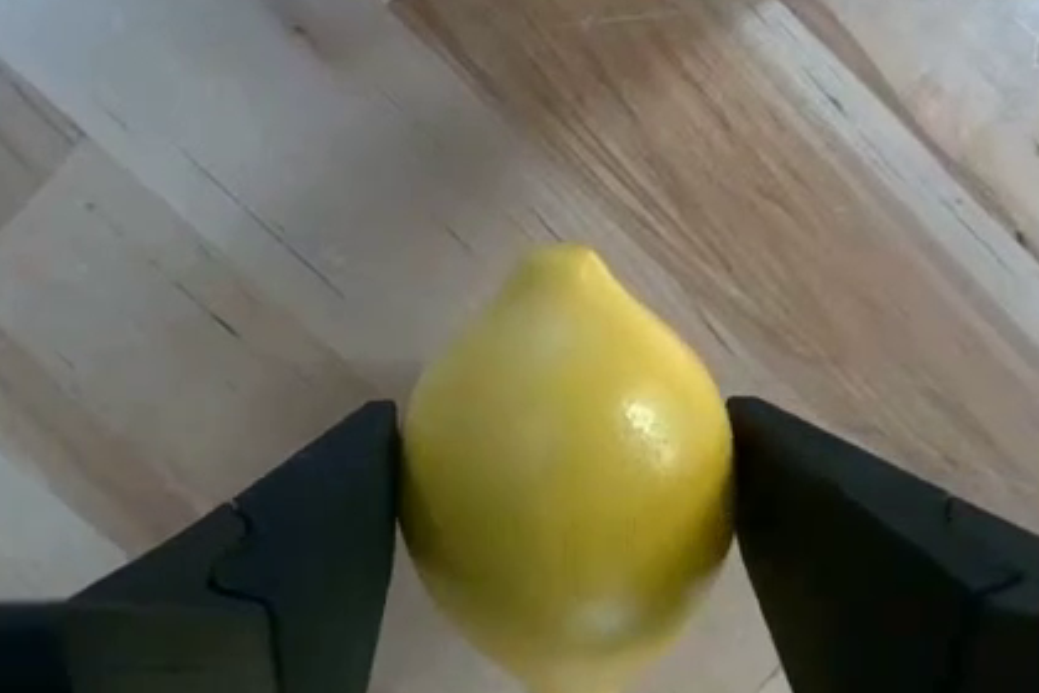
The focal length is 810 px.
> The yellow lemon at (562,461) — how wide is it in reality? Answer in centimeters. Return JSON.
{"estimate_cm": 4.5}
